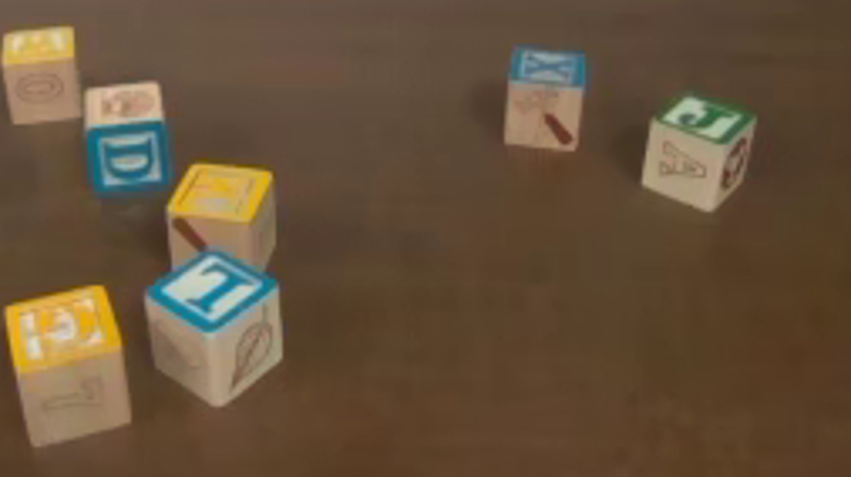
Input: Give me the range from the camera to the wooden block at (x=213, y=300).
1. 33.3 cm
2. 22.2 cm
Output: 1.
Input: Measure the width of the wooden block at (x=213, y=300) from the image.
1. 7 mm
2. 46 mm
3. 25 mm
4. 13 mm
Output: 2.
